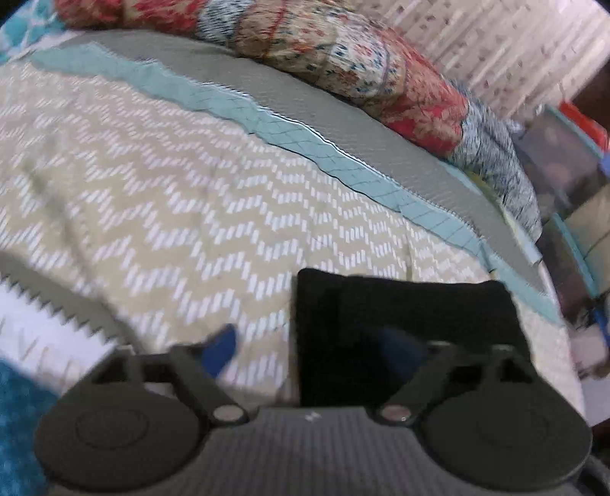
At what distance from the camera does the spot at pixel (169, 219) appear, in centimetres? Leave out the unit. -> 18.5
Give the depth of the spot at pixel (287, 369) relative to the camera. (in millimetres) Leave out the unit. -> 172
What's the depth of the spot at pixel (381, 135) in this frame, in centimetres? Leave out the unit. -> 52.5
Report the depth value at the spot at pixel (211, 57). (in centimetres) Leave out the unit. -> 38.7
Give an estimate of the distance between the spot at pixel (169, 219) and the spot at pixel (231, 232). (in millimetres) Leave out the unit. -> 49
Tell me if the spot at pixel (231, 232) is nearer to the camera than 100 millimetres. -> nope
